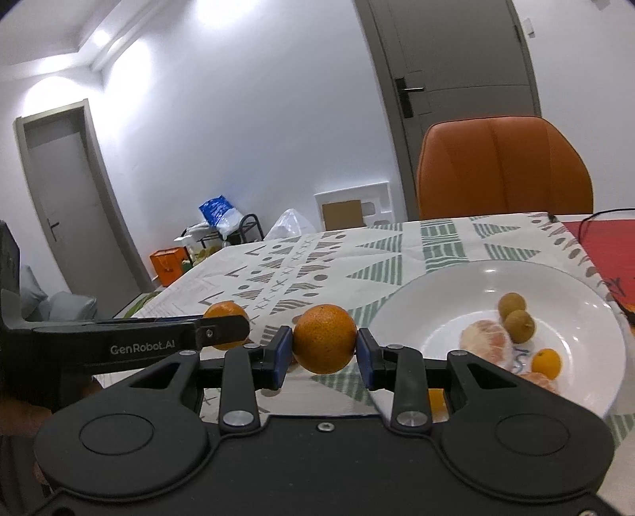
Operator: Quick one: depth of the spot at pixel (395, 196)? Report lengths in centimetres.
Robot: 169.4 centimetres
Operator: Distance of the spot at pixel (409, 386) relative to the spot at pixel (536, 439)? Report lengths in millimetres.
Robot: 38 millimetres
